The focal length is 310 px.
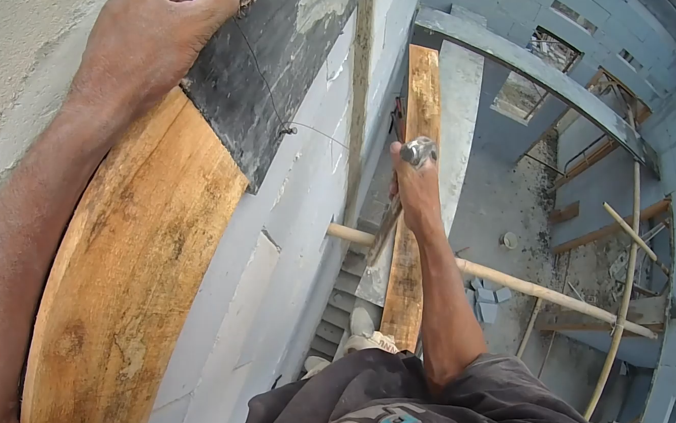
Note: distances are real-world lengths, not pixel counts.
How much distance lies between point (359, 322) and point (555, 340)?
3757 mm

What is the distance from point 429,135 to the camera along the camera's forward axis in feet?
4.755

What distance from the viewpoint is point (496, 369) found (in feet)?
0.994

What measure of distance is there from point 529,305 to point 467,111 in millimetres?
2557

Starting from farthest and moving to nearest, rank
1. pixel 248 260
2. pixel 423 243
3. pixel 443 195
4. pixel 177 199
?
pixel 443 195
pixel 248 260
pixel 423 243
pixel 177 199

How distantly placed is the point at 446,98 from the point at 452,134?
11.72 inches

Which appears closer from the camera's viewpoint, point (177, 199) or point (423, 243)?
point (177, 199)

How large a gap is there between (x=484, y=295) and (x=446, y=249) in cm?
296.8

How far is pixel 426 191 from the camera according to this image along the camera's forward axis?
16.67 inches

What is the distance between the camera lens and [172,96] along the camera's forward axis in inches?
6.83

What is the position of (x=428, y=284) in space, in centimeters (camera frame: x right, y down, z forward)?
(12.6, 9.6, 40.9)

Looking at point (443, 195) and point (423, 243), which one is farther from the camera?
point (443, 195)

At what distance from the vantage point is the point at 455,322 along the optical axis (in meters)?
0.371

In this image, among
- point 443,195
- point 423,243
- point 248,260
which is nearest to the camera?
point 423,243

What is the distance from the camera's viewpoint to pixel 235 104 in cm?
25.2

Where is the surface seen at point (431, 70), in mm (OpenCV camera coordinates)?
(528, -785, 1547)

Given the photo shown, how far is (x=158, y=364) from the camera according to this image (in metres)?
0.240

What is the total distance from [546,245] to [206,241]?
13.220 feet

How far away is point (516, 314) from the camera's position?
2965 millimetres

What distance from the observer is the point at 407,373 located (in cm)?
43.9

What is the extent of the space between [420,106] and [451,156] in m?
0.294

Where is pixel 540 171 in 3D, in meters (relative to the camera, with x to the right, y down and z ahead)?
(2.703, -0.622, 3.519)
